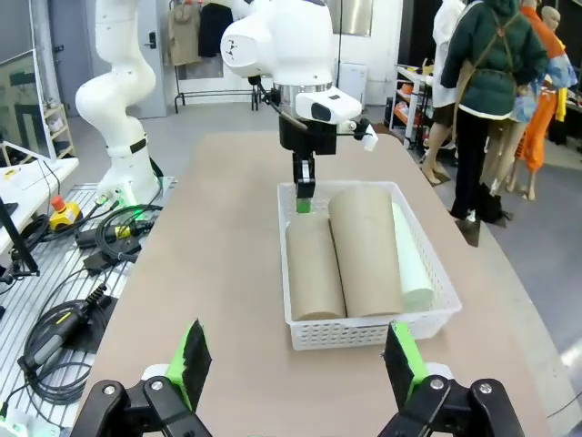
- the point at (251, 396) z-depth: 343 mm
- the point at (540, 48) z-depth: 1253 mm
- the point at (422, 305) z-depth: 403 mm
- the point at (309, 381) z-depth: 361 mm
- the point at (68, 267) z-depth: 680 mm
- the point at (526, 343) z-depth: 1283 mm
